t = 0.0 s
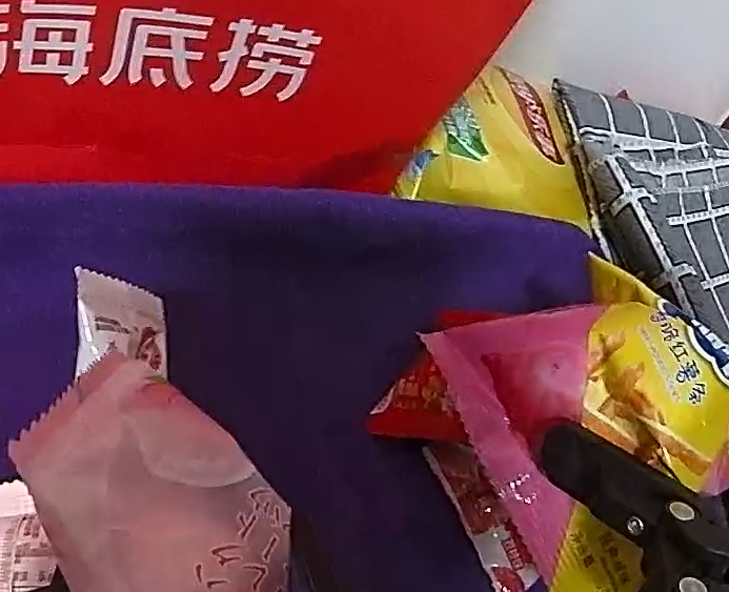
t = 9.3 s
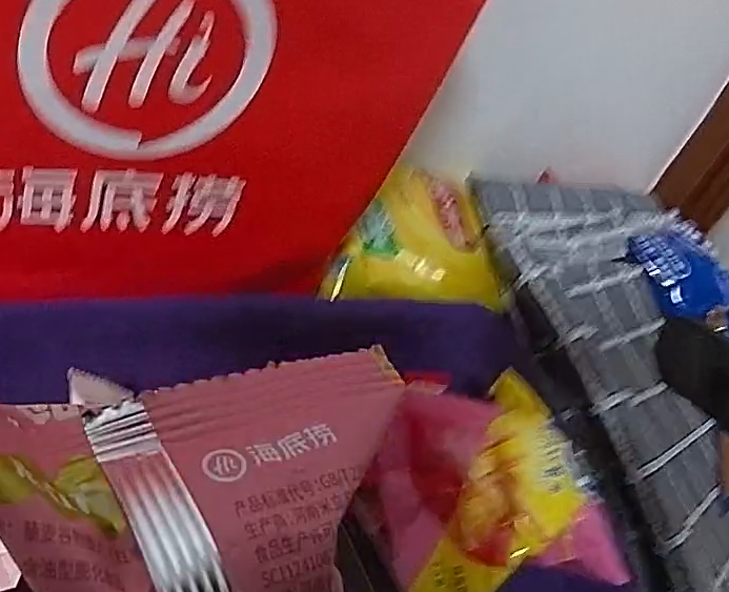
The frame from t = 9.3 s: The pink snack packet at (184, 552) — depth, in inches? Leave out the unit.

2.9

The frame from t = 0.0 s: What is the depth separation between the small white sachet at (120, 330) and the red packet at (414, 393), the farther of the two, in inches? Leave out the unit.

2.5

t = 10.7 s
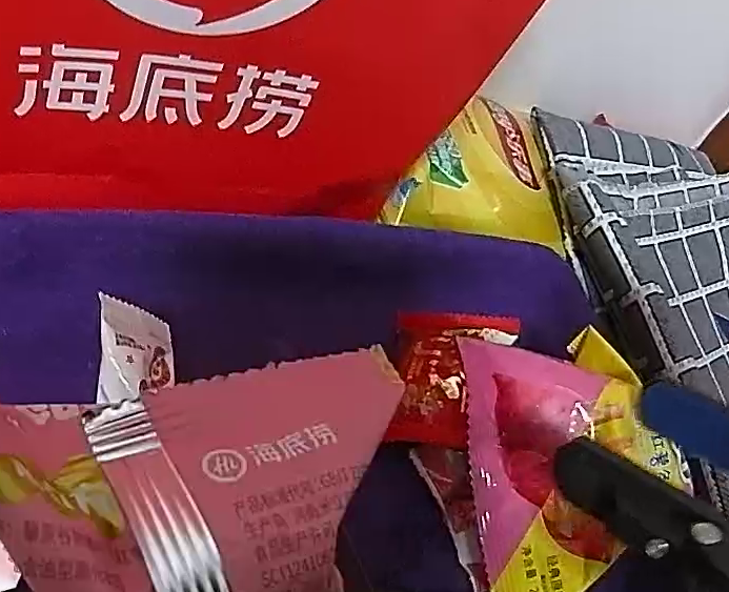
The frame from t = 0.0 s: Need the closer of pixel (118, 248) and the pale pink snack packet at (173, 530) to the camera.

pale pink snack packet at (173, 530)

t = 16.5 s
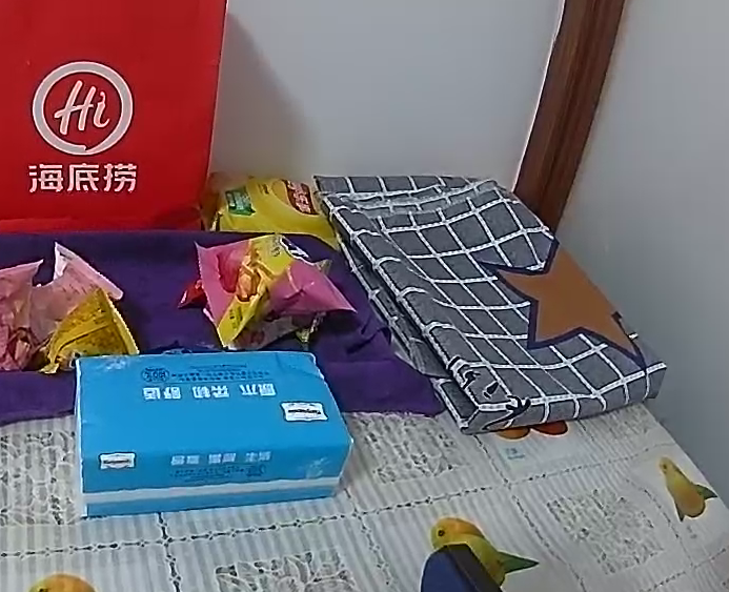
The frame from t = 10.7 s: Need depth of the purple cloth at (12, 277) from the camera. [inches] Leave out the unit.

7.8

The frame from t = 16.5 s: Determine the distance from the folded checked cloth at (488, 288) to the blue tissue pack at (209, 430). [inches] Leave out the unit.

15.0

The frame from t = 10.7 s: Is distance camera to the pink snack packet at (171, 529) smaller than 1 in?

No

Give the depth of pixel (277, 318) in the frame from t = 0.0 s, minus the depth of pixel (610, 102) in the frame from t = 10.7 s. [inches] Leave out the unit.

-9.6

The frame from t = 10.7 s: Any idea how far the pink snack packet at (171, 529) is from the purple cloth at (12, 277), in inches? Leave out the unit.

6.5

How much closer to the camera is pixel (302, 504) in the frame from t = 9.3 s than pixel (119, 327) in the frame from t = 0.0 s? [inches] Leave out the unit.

2.9

